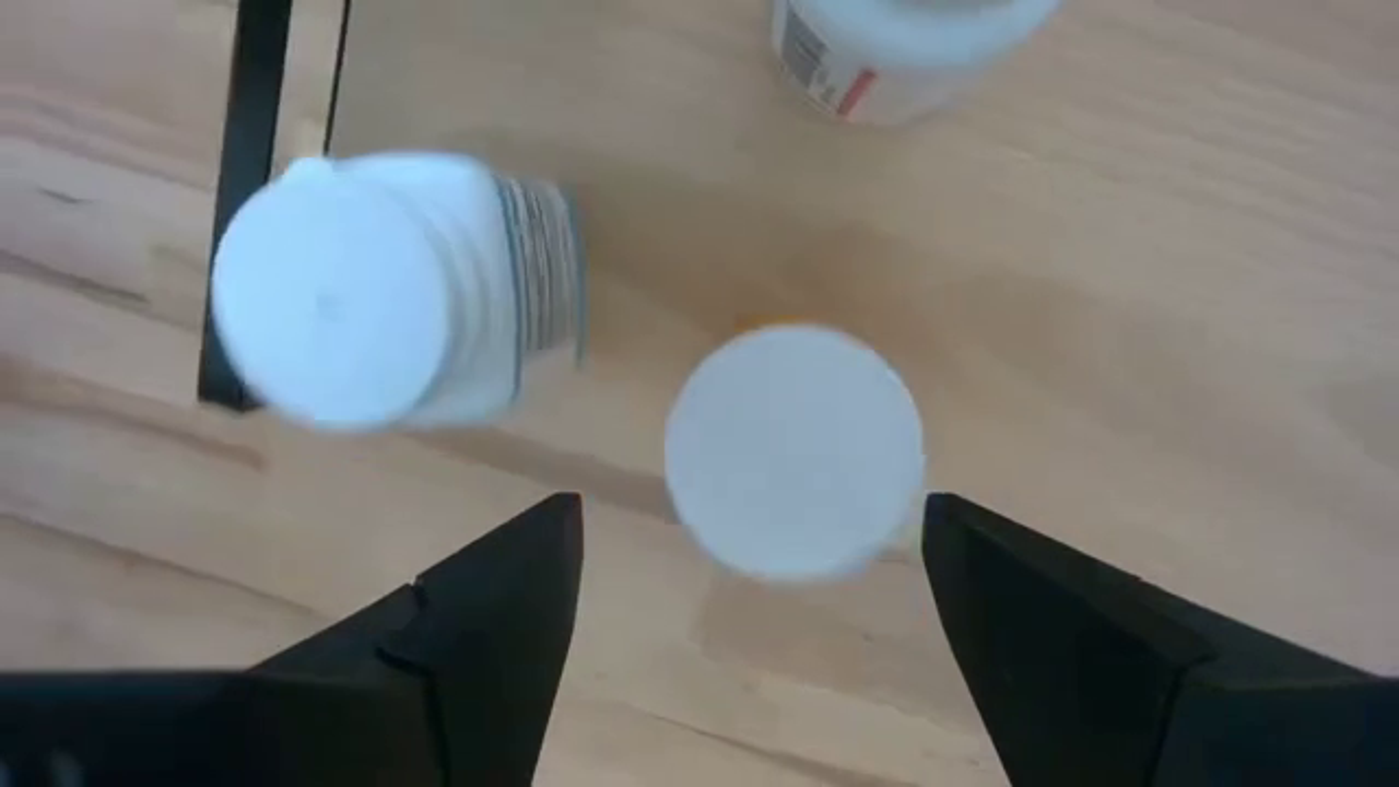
After trading the spots of the white bottle at (396,294) and the white round cap at (794,427), which way would the white round cap at (794,427) have moved in the picture, right or left?
Left.
In a mirrored copy of this image, which would be further right, the white bottle at (396,294) or the white round cap at (794,427)?
The white bottle.
